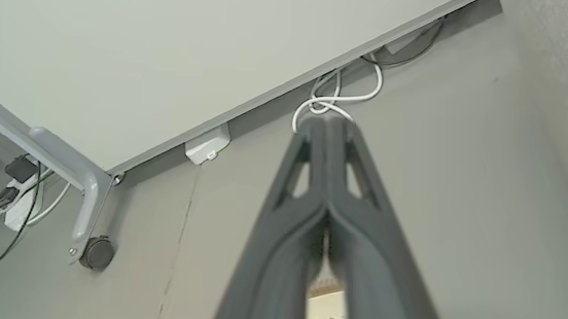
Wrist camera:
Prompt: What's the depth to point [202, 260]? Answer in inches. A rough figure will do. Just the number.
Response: 34

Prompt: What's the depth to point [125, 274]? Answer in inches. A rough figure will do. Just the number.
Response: 38

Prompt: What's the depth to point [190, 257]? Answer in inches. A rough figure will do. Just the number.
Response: 35

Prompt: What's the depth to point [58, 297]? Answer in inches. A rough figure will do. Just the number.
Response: 42

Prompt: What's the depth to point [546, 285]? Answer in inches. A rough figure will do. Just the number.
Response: 20

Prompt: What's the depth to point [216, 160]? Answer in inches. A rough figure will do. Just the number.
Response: 40

